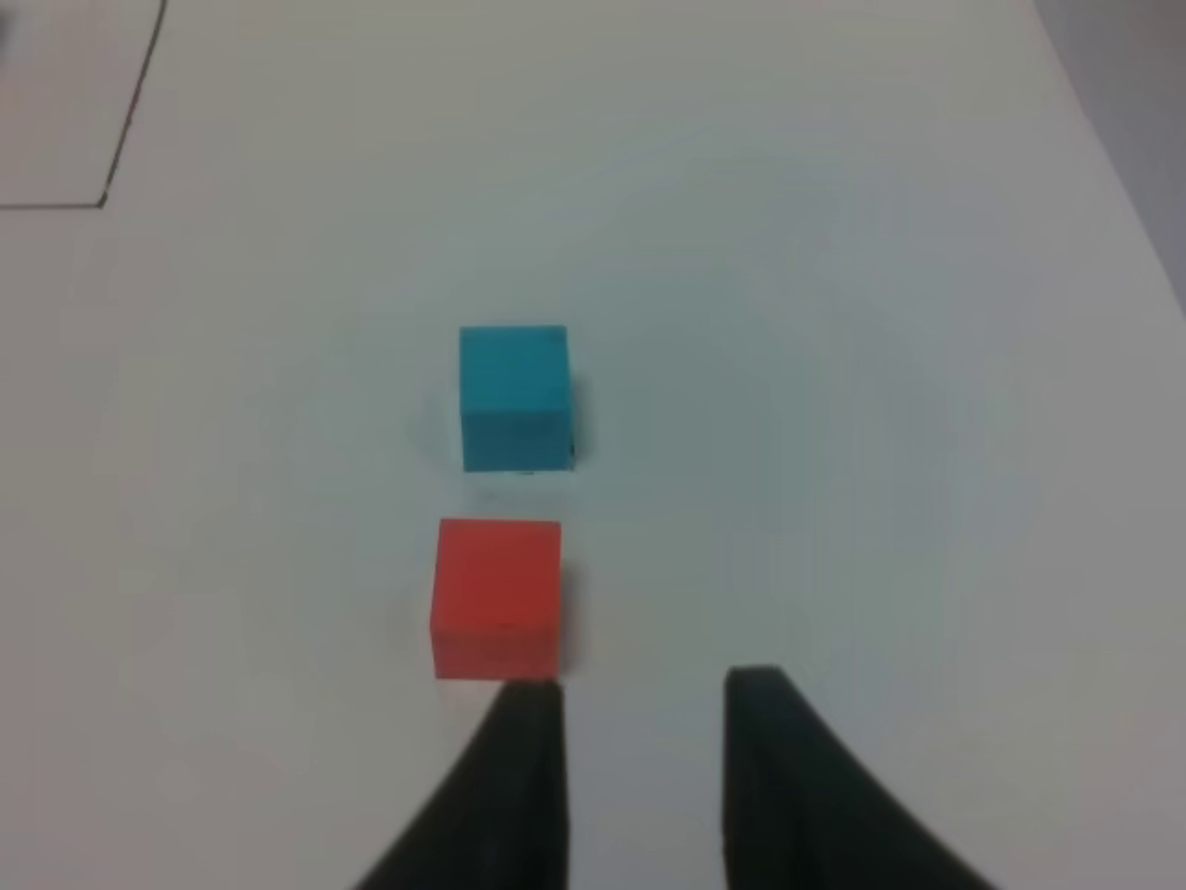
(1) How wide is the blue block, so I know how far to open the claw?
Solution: 39 millimeters
